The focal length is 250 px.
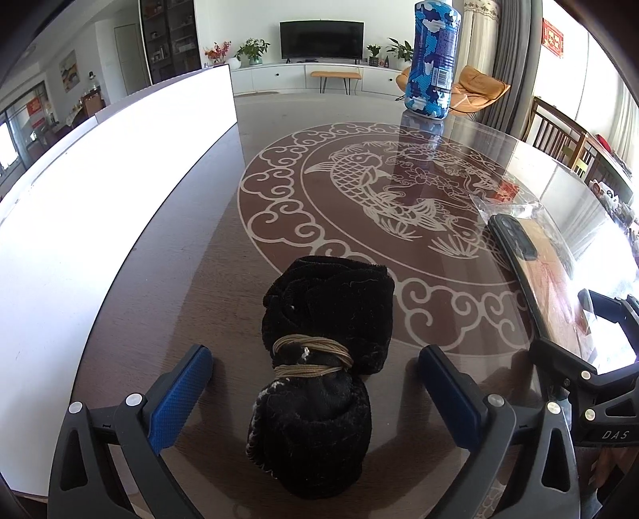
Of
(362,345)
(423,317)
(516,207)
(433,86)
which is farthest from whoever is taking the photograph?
(433,86)

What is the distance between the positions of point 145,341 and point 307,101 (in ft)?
1.502

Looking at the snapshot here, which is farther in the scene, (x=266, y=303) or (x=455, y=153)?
(x=455, y=153)

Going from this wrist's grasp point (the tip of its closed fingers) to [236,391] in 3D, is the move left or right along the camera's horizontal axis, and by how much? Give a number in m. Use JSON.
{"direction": "left", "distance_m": 0.036}

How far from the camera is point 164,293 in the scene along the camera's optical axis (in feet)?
0.447

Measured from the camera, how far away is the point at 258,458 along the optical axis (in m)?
0.065

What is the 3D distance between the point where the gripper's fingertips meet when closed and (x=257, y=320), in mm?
31

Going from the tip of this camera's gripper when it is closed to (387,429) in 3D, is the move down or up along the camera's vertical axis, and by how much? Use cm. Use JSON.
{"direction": "down", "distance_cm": 3.5}

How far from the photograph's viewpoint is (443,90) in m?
0.292

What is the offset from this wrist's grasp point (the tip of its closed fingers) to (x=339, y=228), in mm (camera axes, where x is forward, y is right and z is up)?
(36, 18, 68)

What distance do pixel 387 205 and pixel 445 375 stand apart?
13.8 centimetres

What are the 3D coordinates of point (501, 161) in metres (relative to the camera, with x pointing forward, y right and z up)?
(0.267, 0.295, 0.179)

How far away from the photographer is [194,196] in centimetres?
19.6

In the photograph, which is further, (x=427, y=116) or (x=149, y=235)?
(x=427, y=116)

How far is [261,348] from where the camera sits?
0.386 feet

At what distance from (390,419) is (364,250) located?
102 mm

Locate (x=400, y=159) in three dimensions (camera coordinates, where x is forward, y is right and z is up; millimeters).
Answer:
(231, 94, 126)

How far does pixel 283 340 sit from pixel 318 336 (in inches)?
0.48

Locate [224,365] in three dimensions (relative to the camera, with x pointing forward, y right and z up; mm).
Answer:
(112, -44, -45)

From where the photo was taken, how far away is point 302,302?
0.313 ft

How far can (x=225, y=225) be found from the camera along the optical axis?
17.0cm

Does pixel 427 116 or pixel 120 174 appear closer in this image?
pixel 120 174

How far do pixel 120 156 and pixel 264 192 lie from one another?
0.126 m

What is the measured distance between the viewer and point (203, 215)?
0.179m

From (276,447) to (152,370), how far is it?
0.294 ft

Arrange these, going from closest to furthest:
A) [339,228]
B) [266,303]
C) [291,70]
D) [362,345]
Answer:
[362,345] → [266,303] → [339,228] → [291,70]

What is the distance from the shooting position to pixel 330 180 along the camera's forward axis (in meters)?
0.203
